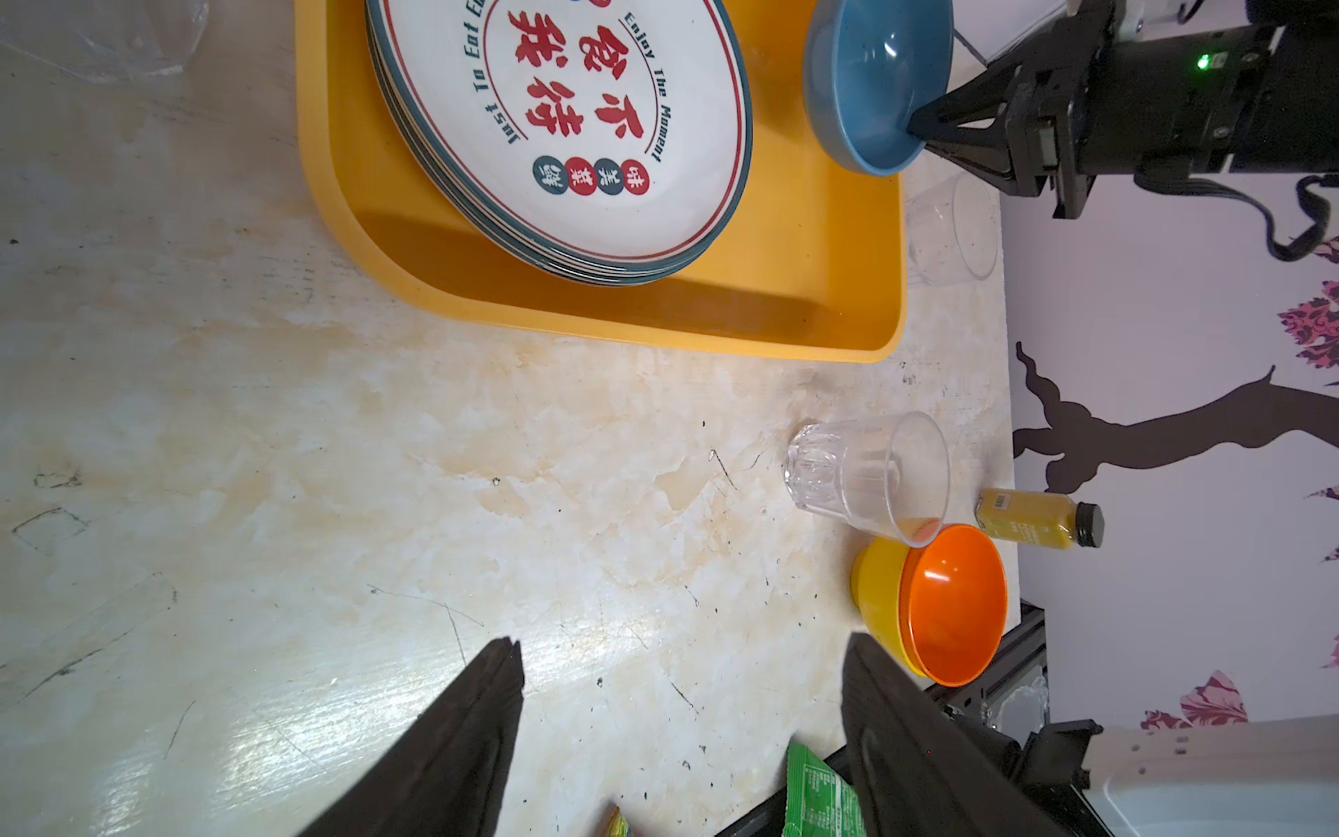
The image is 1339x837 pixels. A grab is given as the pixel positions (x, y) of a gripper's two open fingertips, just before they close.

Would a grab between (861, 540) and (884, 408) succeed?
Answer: Yes

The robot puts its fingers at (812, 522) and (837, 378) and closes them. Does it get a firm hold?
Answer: No

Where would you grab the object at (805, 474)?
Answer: [[876, 543], [881, 407]]

